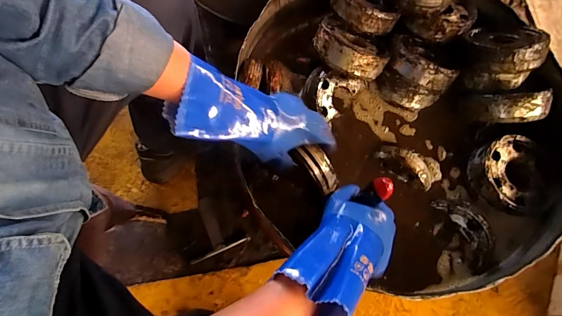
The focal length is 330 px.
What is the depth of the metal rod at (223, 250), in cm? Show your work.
Edges: (189, 263), (250, 237)
Actual span: about 14.9 cm
Span in the image = sqrt((250 - 189)^2 + (263 - 237)^2) = 66 px
Depth = focal length * actual span / span in the image = 330 * 14.9 / 66 = 74.5 cm
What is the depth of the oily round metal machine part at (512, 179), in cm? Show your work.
Edges: (466, 174), (555, 174)
Actual span: about 13.8 cm
Span in the image = 555 - 466 = 89 px
Depth = focal length * actual span / span in the image = 330 * 13.8 / 89 = 51.2 cm
